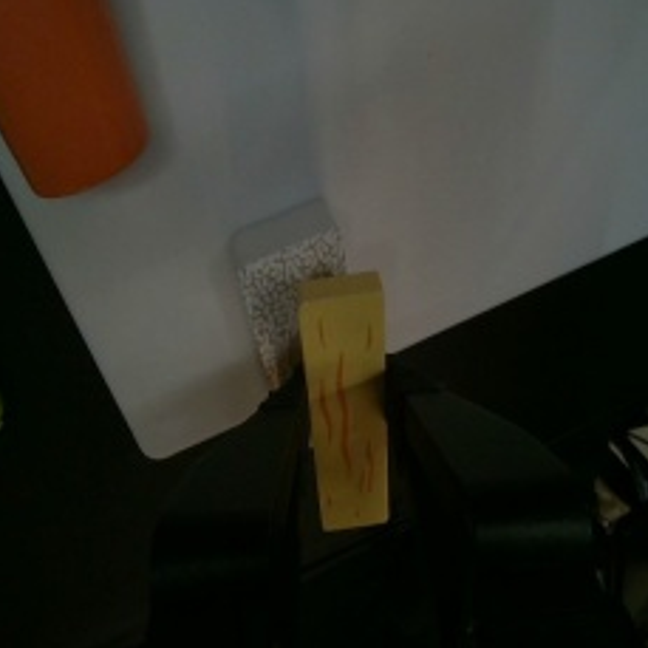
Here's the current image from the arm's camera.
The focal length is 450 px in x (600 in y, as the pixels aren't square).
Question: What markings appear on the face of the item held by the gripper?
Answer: Wavy reddish streaks

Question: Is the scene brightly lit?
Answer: No, the scene is dimly lit.

Question: Depth of the point at column 397, row 123 from the viewer?
Answer: 0.155 metres

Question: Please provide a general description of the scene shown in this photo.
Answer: In a dimly lit scene, dark gripper fingers hold a yellow block upright near the centre of the view. Behind it lies a white board with rounded corners, on which rest a pale block with a speckled side and an orange object. The surroundings are mostly black.

Question: Depth of the point at column 137, row 476 from the viewer?
Answer: 0.204 metres

Question: distance camera the point at column 623, row 125
Answer: 0.173 metres

Question: In this photo, does the white board @ column 454, row 148 lie less than 0.3 metres from the point the shot was taken from?
Answer: yes

